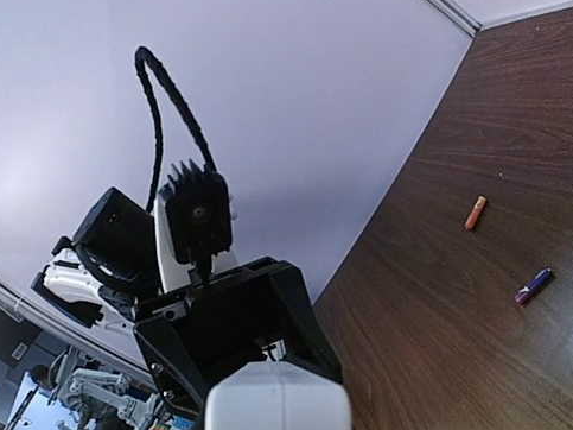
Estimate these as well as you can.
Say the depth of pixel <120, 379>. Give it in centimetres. 131.7
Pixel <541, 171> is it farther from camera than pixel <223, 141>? No.
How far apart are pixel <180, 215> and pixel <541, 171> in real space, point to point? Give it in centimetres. 39.6
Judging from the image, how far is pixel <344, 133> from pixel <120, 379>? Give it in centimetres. 118.9
